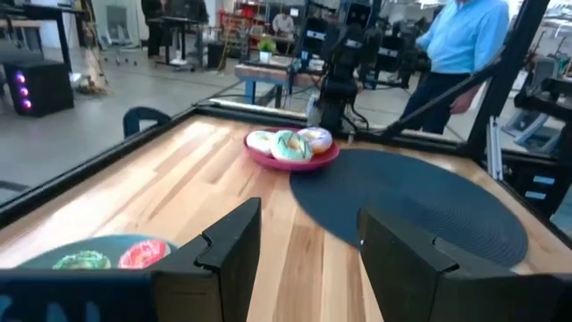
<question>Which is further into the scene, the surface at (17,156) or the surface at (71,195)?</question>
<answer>The surface at (17,156)</answer>
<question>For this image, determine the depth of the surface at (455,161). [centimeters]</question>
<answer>About 70.2 centimetres</answer>
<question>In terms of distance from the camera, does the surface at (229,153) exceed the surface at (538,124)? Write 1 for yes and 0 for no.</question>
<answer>0</answer>
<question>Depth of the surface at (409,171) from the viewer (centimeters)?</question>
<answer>About 59.7 centimetres</answer>
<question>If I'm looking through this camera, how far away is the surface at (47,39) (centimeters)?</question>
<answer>About 360.3 centimetres</answer>
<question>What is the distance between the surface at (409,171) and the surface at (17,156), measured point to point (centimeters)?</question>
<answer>About 276.7 centimetres</answer>
